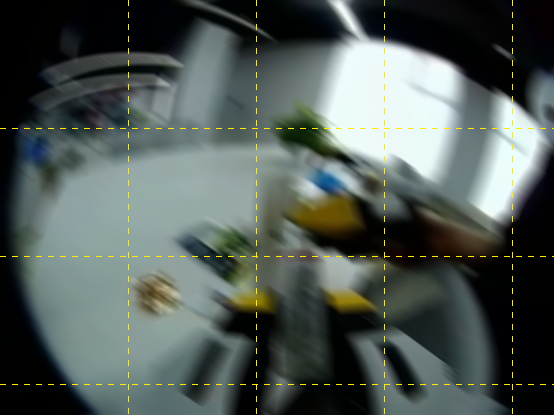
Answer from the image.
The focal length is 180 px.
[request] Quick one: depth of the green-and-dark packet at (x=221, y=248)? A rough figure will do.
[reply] Looks like 32 centimeters.
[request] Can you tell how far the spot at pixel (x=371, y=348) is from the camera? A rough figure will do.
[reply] The camera is 5 centimeters from the spot at pixel (x=371, y=348).
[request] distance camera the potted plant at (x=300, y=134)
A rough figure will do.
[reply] Maybe 95 centimeters.
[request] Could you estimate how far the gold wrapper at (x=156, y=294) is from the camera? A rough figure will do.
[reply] That's 19 centimeters.
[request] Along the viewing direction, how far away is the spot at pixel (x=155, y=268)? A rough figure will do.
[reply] Approximately 23 centimeters.
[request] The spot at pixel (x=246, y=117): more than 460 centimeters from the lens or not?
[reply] no
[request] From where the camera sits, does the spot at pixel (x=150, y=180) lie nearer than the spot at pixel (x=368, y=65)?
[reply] yes
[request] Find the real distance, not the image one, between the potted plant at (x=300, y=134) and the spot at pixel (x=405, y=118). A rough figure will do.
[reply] Estimated: 164 centimeters.
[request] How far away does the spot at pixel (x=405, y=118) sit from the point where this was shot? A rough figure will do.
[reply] I'd estimate 170 centimeters.
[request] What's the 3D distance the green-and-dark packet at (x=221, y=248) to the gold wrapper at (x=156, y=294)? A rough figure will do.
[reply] 15 centimeters
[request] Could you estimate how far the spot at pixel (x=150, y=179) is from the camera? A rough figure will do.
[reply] About 50 centimeters from the camera.
